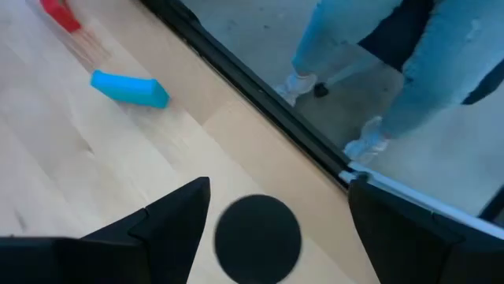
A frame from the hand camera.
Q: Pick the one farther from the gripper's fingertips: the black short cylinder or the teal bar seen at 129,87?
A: The teal bar.
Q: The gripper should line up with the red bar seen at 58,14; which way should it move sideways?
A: Left.
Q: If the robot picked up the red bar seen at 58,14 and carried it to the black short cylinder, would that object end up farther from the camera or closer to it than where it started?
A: Closer.
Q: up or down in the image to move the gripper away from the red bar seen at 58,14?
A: Down.
